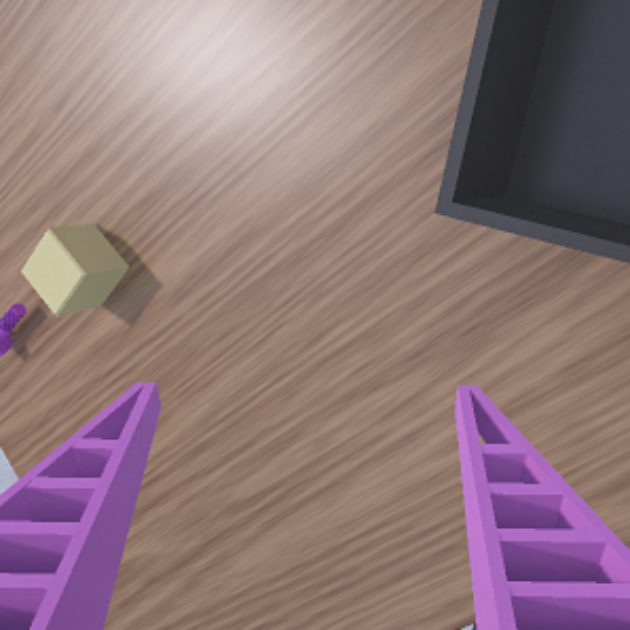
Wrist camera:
1. In this image, is the block at (75, 269) over 0.18 metres away from the camera? True or false?
True
2. Which is farther out, pixel (626, 53) or pixel (468, 345)?
Pixel (468, 345)
3. How far is pixel (248, 28) from me, looking through this camera? Roughly is fine.
Roughly 0.37 metres
4. Is pixel (307, 487) at less than 0.2 metres from the camera? True or false?
False
